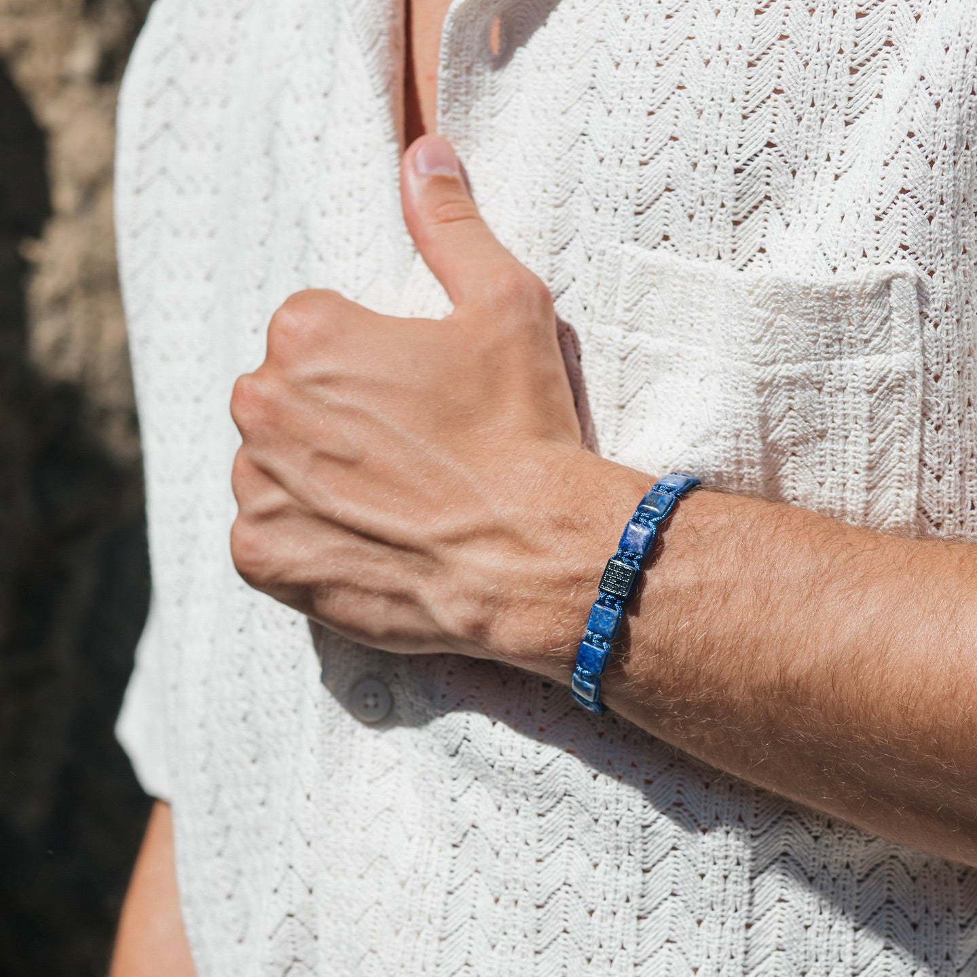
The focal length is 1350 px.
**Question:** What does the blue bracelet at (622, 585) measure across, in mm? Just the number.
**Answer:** 9

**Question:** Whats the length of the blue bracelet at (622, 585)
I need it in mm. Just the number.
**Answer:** 67

